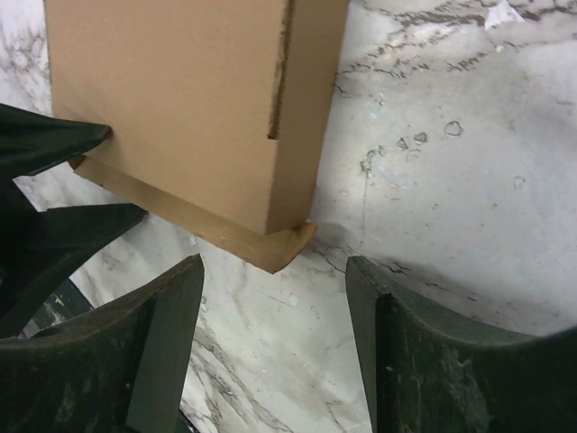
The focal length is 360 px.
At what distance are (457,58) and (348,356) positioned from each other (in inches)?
5.48

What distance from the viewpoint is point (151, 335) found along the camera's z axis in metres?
0.090

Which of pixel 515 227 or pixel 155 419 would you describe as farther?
pixel 515 227

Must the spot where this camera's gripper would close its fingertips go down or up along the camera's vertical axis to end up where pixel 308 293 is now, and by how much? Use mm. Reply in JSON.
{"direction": "down", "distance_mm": 21}

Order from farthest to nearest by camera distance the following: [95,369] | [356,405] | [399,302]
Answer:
[356,405], [399,302], [95,369]

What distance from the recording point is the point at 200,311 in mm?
243

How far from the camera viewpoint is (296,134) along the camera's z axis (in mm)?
143

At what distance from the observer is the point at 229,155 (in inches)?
5.96

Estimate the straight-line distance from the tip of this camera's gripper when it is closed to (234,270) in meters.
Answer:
0.070

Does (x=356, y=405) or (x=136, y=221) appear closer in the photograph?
(x=356, y=405)

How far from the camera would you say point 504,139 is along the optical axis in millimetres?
120

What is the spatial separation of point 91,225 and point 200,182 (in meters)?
0.122

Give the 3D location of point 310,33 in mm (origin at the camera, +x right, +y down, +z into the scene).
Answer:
(7, -68, 130)

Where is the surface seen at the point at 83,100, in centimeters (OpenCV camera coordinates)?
(-12.7, -7.2, 21.6)

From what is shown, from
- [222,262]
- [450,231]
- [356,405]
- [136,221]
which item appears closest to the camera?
[450,231]

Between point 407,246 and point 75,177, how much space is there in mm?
299

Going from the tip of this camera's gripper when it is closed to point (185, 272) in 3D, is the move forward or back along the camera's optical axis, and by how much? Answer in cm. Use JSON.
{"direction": "back", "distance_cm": 2.9}

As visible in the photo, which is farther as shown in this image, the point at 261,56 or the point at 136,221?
the point at 136,221

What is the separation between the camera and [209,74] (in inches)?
5.86

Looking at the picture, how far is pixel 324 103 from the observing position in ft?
0.495

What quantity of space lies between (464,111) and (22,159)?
20.2 centimetres

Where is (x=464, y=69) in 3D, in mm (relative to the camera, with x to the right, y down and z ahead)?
(61, -52, 122)

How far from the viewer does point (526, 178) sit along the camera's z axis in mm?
118

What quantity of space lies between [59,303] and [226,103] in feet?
1.256

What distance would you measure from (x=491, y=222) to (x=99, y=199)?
0.289m

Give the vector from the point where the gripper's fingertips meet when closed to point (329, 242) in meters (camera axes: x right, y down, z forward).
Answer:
(0.025, -0.007, 0.020)

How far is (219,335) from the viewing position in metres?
0.235
